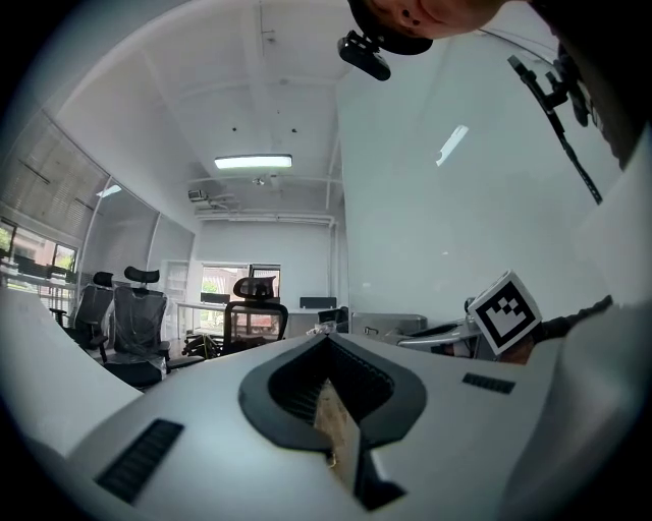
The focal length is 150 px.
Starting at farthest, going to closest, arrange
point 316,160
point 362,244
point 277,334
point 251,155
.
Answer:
point 316,160 → point 251,155 → point 277,334 → point 362,244

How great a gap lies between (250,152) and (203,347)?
140.92 inches

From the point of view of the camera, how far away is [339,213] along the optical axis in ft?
13.701

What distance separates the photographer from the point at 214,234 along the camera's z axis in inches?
140.04

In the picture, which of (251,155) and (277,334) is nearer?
(277,334)

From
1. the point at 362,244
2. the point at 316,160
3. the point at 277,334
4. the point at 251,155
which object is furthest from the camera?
the point at 316,160

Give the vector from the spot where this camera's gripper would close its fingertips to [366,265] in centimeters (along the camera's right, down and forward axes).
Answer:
(9.0, -3.8, 27.7)

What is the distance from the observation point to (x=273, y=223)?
3.848m

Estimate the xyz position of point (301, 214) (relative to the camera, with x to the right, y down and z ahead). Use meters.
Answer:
(-0.649, -1.085, 3.601)

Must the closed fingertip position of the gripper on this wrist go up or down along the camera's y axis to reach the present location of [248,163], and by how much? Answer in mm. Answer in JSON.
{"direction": "up", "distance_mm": 1509}

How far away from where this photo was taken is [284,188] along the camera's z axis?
3847 mm

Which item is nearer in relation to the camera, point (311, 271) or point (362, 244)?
point (362, 244)

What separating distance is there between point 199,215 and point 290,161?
3.045m

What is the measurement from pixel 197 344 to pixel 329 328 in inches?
71.26

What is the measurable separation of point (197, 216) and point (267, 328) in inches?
162.22

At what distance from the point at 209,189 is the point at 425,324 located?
4.946 meters

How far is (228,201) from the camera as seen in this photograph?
333.2 cm

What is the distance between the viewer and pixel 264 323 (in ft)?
2.892

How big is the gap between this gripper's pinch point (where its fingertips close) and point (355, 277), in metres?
0.302

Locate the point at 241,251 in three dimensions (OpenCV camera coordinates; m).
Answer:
(-2.178, -0.184, 3.611)

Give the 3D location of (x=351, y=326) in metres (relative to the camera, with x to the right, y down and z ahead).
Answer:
(0.059, 0.165, 0.359)

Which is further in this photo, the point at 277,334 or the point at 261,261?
the point at 261,261

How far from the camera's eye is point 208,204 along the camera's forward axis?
320.6 cm

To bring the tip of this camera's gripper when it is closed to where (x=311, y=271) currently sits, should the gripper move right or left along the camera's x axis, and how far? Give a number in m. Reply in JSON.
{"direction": "left", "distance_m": 0.417}

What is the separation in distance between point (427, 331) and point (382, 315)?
4.56 inches

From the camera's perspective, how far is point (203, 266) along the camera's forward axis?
11.469 feet

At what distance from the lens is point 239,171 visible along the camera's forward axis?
307.5 cm
